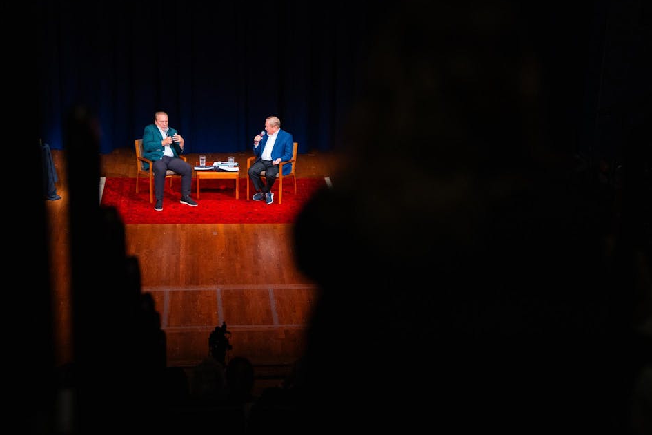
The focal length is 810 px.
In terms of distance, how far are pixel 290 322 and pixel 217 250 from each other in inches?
74.4

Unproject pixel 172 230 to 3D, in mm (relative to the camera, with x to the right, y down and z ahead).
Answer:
(-1555, 130, 8266)

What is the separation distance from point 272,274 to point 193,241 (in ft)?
3.96

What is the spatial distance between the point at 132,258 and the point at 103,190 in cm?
928

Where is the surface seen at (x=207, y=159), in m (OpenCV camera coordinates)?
(-1.72, -0.83, 11.78)

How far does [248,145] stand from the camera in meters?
12.1

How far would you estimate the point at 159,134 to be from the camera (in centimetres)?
904

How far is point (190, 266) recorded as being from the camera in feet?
23.5

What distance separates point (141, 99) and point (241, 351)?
6842 millimetres

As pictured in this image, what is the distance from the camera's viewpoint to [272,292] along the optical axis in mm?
6607

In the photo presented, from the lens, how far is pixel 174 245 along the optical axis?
25.4 feet

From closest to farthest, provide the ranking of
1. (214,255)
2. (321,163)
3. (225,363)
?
(225,363)
(214,255)
(321,163)

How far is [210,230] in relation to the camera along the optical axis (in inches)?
326

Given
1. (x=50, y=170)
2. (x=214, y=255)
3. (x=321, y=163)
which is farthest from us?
(x=321, y=163)

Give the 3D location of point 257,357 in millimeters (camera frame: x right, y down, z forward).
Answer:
(-452, 925, 5387)

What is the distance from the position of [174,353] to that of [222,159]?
6.75m

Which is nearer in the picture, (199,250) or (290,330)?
(290,330)

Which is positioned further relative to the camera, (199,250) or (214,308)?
(199,250)

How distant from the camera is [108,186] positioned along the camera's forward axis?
9.96m

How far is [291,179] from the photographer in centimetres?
1074

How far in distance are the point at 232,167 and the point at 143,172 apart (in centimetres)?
105

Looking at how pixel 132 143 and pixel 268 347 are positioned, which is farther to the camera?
pixel 132 143

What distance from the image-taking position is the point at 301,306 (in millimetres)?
6317
